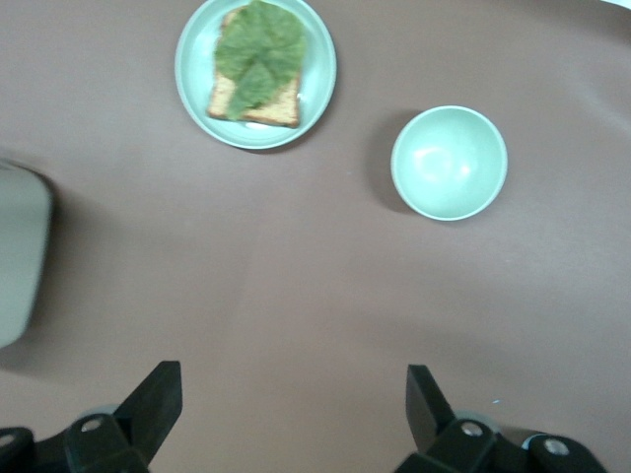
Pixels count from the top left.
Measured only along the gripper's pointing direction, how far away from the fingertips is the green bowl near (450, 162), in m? 0.346 metres
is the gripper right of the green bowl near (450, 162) No
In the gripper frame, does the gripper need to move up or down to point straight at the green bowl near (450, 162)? Up
